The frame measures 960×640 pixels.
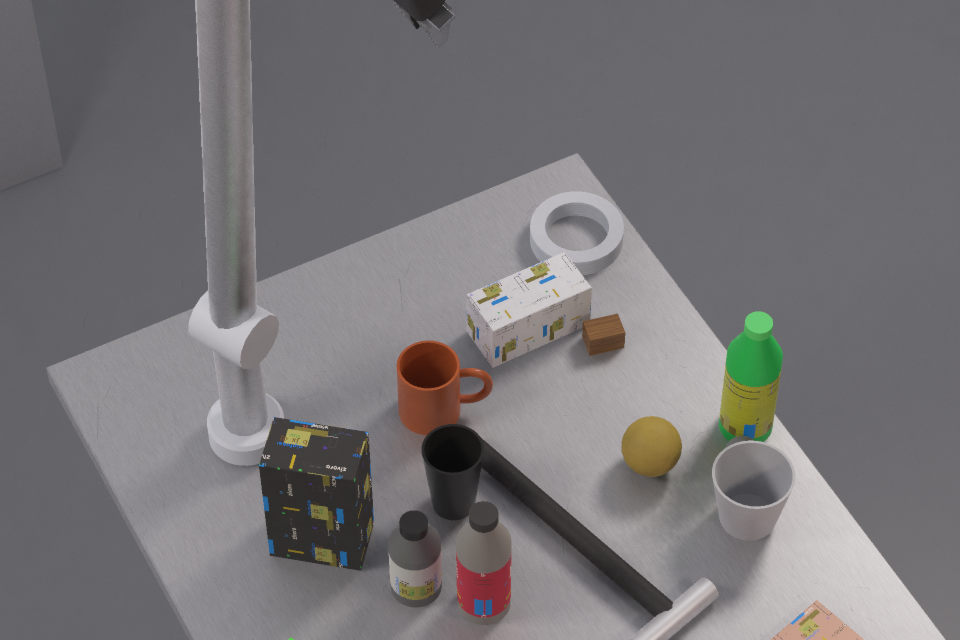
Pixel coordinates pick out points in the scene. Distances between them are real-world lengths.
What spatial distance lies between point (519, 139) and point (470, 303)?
1.357 m

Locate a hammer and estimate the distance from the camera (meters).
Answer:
(604, 555), 2.734 meters

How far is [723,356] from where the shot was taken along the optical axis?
2934 millimetres

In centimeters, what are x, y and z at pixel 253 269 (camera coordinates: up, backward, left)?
(5.2, -263.2, 23.3)

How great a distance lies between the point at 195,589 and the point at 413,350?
36.0cm

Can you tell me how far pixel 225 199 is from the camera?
2536 millimetres

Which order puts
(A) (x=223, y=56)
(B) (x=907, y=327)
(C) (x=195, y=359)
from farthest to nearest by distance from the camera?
(B) (x=907, y=327) > (C) (x=195, y=359) > (A) (x=223, y=56)

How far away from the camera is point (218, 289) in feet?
8.650

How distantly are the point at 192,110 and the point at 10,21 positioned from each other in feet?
1.476

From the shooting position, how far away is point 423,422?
9.340ft

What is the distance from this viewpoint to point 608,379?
2.913 metres

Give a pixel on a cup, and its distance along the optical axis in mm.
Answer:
[751,488], 2804 mm

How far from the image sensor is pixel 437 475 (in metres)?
2.718

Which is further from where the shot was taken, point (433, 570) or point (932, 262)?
point (932, 262)

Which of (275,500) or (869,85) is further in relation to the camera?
(869,85)

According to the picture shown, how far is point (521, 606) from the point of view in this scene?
8.938 feet

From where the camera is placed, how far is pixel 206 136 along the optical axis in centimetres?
248.5

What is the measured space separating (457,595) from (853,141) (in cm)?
174.9

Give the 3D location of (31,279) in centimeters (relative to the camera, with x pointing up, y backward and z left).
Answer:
(6.4, -404.4, 70.9)
